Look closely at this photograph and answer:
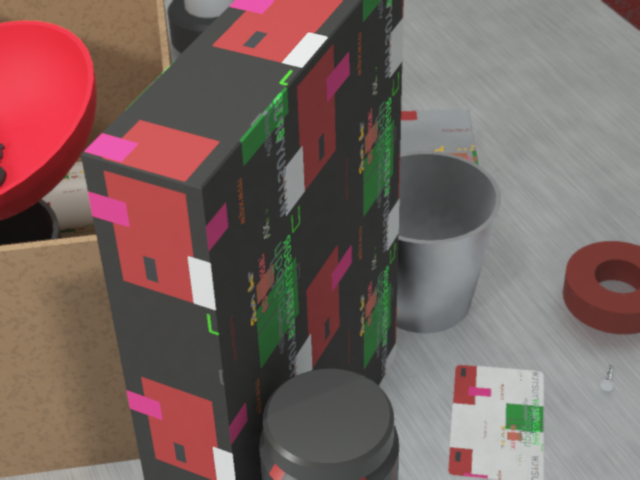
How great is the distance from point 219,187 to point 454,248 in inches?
11.19

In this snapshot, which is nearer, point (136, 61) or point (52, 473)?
point (52, 473)

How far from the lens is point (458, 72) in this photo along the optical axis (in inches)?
39.46

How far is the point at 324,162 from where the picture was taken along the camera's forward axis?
55.5 cm

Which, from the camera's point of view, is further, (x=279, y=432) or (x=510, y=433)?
(x=510, y=433)

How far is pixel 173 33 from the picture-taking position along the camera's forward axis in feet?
3.356

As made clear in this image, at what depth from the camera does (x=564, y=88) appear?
98.1cm

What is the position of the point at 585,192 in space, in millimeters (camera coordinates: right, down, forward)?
(193, -34, 881)

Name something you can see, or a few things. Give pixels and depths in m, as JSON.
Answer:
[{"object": "cup", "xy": [441, 213], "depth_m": 0.796}]

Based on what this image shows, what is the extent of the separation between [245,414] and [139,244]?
0.357 ft

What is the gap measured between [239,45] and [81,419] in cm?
26.4

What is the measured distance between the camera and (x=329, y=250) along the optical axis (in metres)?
0.593

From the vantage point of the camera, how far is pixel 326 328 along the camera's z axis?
62.1 cm

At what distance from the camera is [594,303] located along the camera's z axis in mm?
768

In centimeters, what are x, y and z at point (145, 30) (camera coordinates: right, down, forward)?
(-12.4, -14.8, 86.1)

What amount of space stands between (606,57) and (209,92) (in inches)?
23.70

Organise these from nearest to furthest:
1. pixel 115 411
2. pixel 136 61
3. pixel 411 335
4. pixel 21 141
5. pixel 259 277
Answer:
1. pixel 259 277
2. pixel 115 411
3. pixel 21 141
4. pixel 411 335
5. pixel 136 61

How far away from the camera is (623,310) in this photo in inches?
30.03
